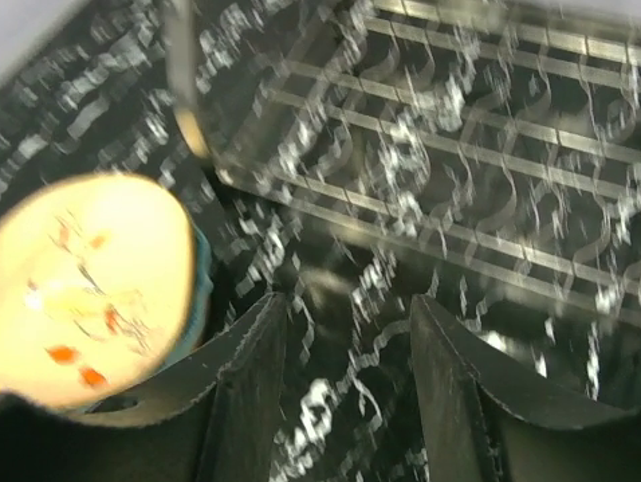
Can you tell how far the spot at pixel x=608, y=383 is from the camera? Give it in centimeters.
38.9
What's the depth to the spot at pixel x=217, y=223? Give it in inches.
20.3
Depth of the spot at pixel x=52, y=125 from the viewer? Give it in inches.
24.2
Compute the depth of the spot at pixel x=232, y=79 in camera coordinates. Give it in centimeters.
60.6
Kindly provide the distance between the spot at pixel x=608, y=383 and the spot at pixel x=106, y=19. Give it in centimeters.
70.8
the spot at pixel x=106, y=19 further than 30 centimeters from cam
yep
